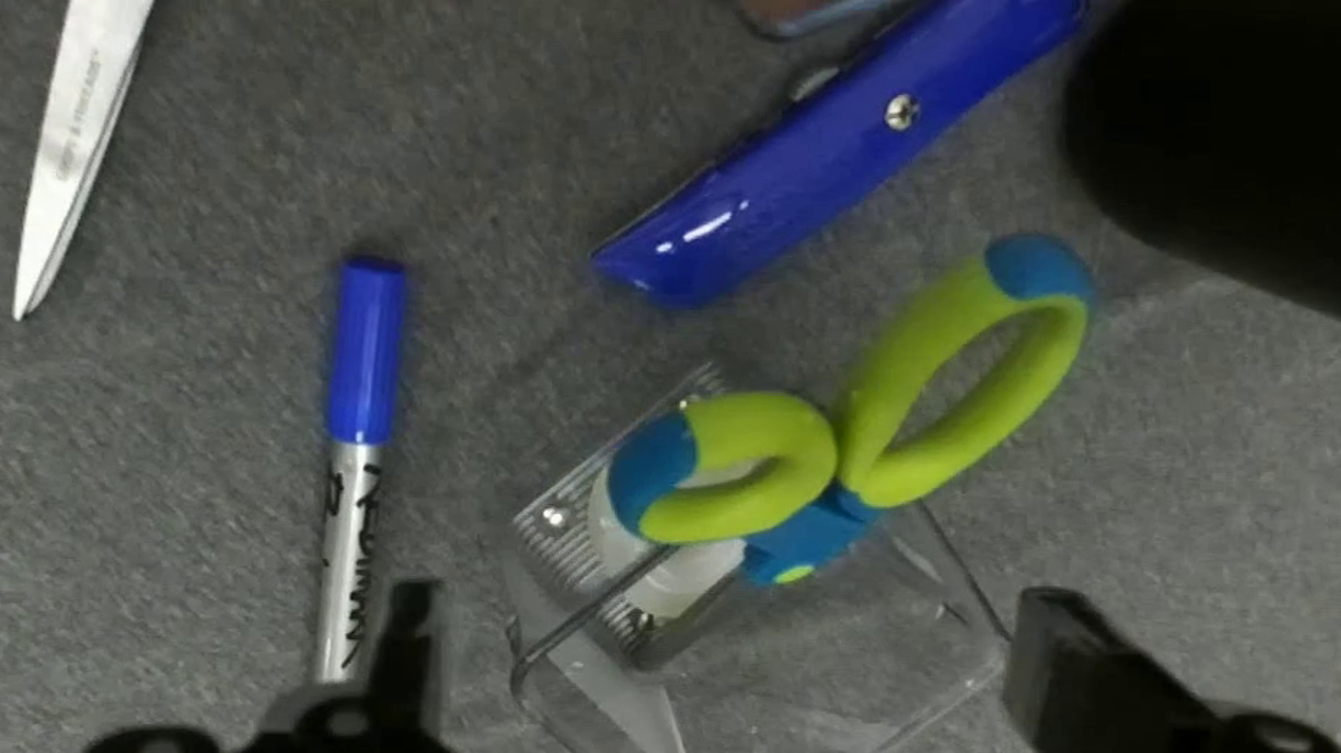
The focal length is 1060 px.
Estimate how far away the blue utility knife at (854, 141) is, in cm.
27.9
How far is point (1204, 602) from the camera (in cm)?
40.6
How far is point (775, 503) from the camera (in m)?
0.206
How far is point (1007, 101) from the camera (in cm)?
28.4
